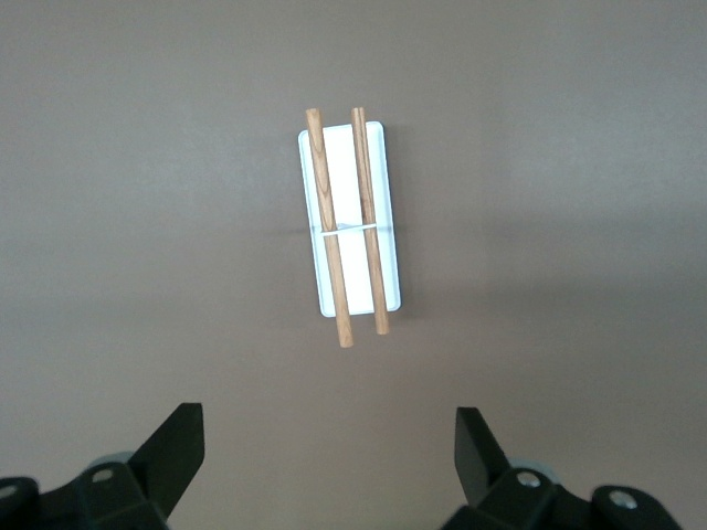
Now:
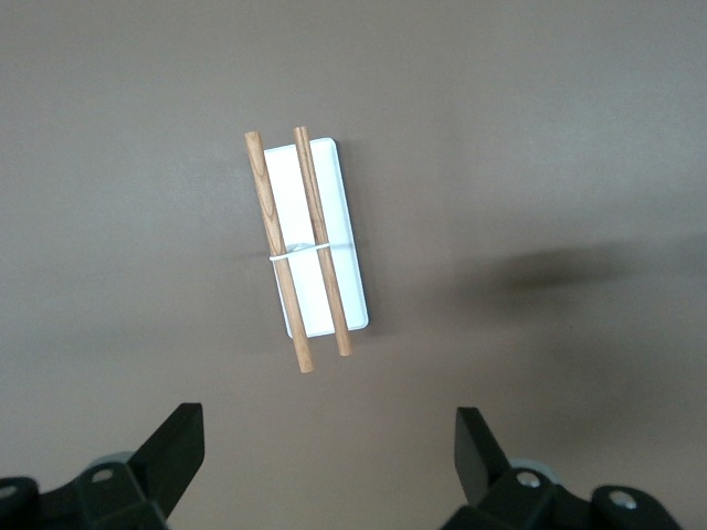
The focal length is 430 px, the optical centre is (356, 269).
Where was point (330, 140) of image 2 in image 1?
[378, 124]
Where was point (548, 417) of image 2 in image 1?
[566, 410]
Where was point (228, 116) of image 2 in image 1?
[278, 93]
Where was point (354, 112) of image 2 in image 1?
[403, 98]
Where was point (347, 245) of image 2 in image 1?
[386, 228]
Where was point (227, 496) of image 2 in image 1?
[247, 465]
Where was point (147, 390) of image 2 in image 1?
[177, 357]
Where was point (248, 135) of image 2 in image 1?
[309, 111]
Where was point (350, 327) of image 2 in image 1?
[388, 307]
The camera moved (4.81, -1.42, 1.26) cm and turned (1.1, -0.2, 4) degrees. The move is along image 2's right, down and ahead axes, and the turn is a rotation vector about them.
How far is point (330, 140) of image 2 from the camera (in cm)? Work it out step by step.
Match in image 1: (378, 124)
Lens distortion: small
Without the rotation = (378, 124) rotated by (-1.1, 0.2, -4) degrees = (370, 132)
Disparity in x = 370 - 330 = 40 px
Pixels from centre = 370 - 356 = 14 px
Depth = (focal length × move right - pixels from centre × move ahead) / disparity = (430 × 4.81 - 14 × 1.26) / 40 = (2068.3 - 17.64) / 40 = 2050.66 / 40 = 51.3 cm
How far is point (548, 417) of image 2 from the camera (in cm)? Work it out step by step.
Match in image 1: (566, 410)
Lens distortion: small
Without the rotation = (566, 410) rotated by (-1.1, 0.2, -4) degrees = (579, 404)
Disparity in x = 579 - 548 = 31 px
Pixels from centre = 579 - 356 = 223 px
Depth = (focal length × move right - pixels from centre × move ahead) / disparity = (430 × 4.81 - 223 × 1.26) / 31 = (2068.3 - 280.98) / 31 = 1787.32 / 31 = 57.7 cm
